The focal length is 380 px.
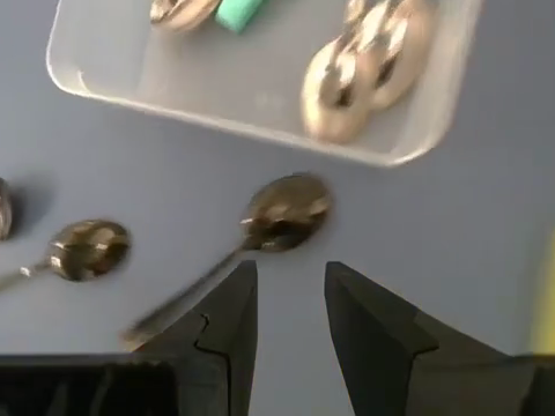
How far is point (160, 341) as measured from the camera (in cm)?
6.0

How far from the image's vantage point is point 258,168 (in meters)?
0.231

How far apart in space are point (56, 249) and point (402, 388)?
25.5cm

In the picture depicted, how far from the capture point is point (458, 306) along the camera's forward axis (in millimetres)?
213

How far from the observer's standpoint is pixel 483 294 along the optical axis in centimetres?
21.0

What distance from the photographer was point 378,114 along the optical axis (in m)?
0.219

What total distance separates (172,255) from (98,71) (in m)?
0.136

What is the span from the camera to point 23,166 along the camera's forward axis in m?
0.261

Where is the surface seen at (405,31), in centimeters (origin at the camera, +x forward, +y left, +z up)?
(21.1, -7.0, 9.8)

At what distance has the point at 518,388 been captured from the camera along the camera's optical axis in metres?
0.039

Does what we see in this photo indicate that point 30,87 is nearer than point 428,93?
No

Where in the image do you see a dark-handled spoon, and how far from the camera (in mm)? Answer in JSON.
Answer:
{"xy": [283, 214], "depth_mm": 220}

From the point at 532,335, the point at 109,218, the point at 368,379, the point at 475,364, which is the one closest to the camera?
the point at 475,364

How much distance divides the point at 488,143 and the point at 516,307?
0.297 feet

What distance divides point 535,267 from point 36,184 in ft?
1.050

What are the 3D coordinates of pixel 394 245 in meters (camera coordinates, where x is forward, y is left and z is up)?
(0.218, -0.067, -0.022)

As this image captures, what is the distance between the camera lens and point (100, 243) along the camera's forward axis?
24.6cm

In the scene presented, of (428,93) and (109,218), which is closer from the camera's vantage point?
(428,93)
